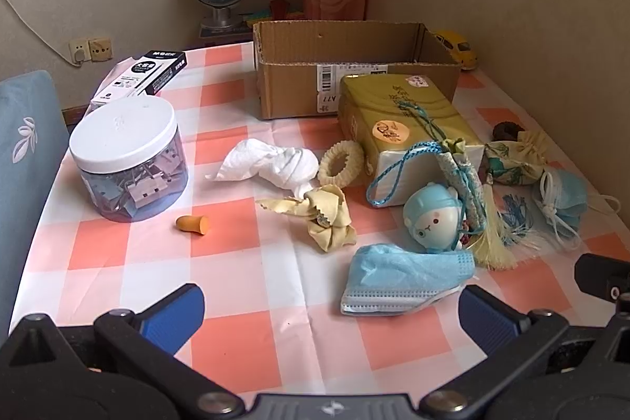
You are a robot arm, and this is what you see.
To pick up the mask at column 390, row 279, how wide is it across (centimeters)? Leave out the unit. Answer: 4.0
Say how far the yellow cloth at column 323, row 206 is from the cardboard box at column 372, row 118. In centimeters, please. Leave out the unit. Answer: 9.5
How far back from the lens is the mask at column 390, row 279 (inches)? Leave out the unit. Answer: 9.6
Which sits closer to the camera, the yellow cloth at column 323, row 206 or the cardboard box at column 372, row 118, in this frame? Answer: yellow cloth
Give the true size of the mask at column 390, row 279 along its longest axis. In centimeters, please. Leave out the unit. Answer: 7.9
